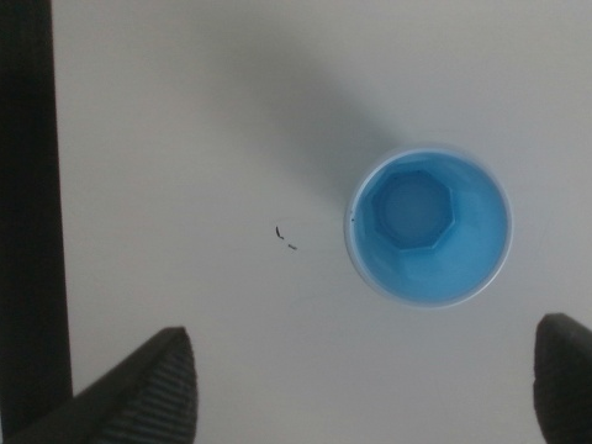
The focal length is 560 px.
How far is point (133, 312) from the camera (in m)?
0.319
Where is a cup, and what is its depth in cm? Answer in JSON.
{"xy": [431, 228], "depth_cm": 31.3}
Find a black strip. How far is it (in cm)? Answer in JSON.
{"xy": [24, 210], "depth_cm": 31.8}
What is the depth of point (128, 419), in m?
0.089
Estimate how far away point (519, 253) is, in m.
0.315
